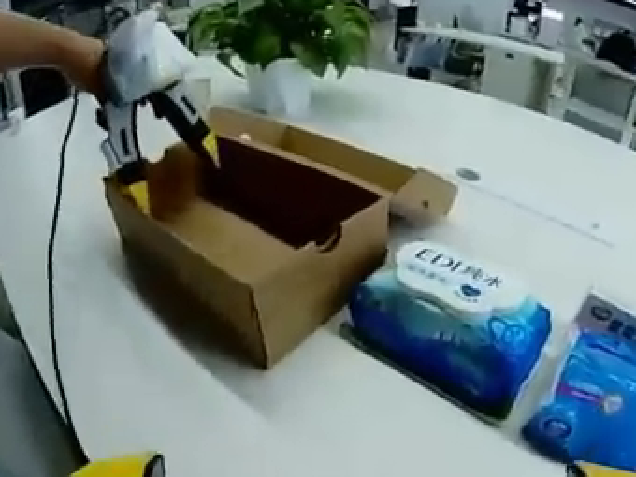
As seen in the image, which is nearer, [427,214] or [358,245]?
[358,245]

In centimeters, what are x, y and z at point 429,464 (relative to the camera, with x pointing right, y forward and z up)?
(7.2, 22.5, -15.0)

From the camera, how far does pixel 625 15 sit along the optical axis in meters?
3.801

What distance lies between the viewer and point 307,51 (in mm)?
700

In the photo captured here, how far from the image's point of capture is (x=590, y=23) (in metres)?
4.178

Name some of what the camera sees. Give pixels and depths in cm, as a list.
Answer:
- white table (367, 472): 22.4 cm

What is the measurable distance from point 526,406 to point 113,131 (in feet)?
1.413

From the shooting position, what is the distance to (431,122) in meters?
0.796

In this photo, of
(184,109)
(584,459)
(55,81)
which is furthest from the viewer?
(55,81)

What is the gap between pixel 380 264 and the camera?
0.367 m

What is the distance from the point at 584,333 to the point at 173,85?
433 mm

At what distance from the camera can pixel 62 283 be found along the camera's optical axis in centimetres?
39.5

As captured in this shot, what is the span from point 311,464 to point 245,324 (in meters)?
0.109

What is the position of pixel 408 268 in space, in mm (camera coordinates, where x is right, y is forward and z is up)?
(69, 294, -23)

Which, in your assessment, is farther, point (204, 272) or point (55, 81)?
point (55, 81)

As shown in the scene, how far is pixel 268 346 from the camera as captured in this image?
11.12 inches

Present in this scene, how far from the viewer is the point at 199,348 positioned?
0.316 m

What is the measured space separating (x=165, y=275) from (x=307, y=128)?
1.545 feet
